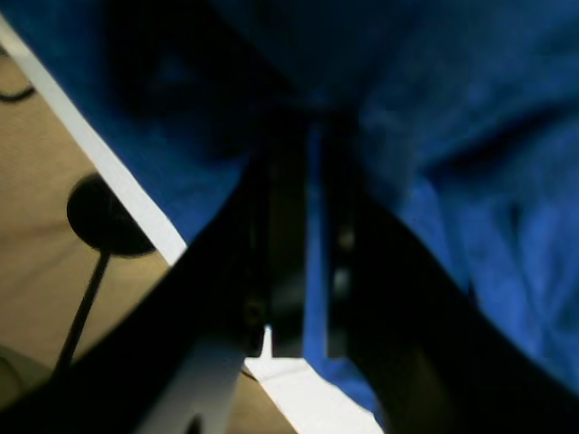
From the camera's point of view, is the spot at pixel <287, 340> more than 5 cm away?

Yes

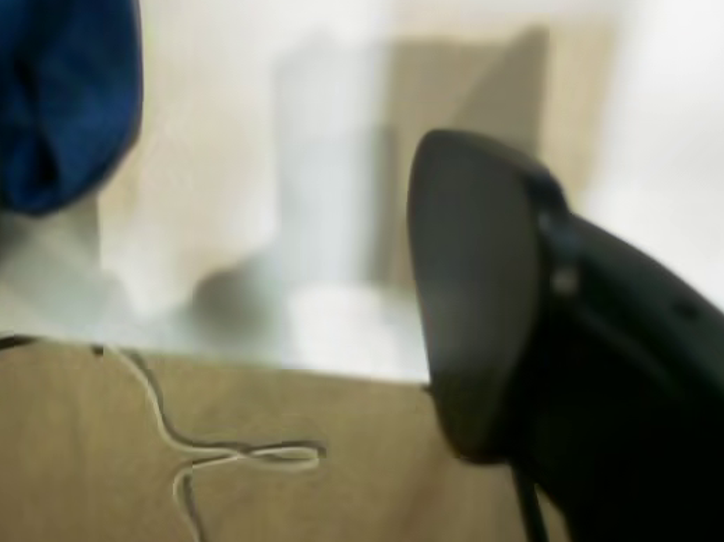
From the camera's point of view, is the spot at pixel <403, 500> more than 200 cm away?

No

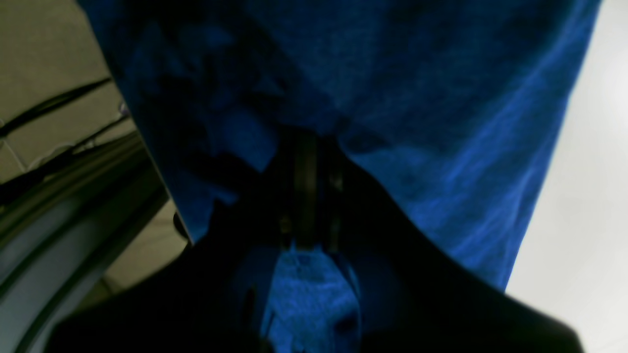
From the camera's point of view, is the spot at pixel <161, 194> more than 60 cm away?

No

